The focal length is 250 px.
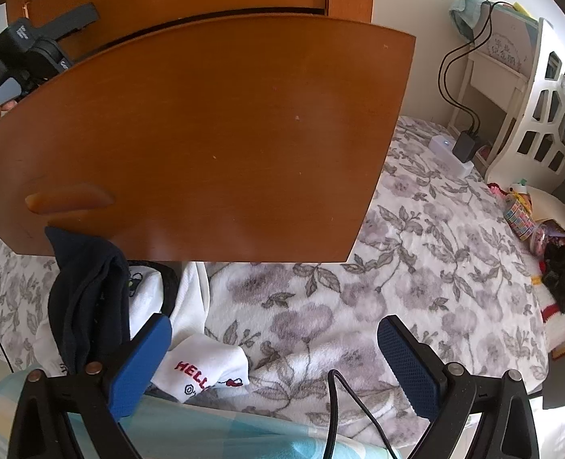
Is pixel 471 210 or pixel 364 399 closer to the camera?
pixel 364 399

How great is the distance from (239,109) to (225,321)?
0.773ft

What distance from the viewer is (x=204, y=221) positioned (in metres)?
0.134

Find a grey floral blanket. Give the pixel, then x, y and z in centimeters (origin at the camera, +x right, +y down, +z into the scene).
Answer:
(409, 265), at (17.5, 4.7, 30.6)

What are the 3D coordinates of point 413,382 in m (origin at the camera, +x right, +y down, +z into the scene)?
(0.047, 0.053, 0.066)

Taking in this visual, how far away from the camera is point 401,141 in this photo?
499 millimetres

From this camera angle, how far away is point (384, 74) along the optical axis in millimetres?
71

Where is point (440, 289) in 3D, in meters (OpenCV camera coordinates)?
(0.218, 0.079, 0.283)

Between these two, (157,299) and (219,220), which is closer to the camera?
(219,220)

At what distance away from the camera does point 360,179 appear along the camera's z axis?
0.110 m

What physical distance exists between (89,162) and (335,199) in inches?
5.06

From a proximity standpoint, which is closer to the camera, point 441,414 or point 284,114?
point 441,414

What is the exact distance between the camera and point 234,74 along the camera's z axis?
0.239 feet

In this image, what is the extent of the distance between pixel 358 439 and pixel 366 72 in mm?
293

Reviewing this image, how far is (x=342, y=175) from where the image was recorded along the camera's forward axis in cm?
10.9

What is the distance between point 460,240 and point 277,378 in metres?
0.349

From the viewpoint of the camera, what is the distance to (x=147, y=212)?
5.00 inches

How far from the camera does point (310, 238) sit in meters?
0.147
